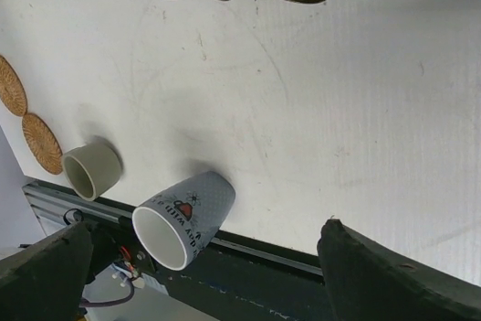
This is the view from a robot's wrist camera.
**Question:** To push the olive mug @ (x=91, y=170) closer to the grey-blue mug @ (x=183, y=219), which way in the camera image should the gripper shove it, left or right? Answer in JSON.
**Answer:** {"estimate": "right"}

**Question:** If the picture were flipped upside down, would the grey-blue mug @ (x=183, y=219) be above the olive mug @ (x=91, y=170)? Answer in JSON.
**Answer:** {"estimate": "yes"}

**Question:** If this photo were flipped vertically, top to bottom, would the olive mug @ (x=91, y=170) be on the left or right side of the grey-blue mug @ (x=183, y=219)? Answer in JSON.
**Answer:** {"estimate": "left"}

